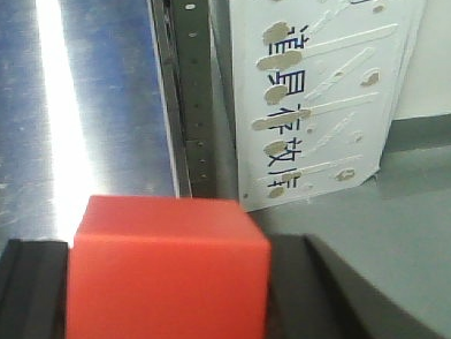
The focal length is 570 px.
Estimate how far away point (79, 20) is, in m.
0.408
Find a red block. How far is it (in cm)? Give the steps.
Location: (167, 287)
Edge pixels: (68, 305), (264, 312)
Span in pixels = sqrt((264 - 68)**2 + (312 - 305)**2) = 196 px
Real span ~ 3.1 cm
Distance = focal length * real span / span in pixels = 570 * 3.1 / 196 = 9.0 cm
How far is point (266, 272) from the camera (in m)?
0.092
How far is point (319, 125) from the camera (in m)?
1.037
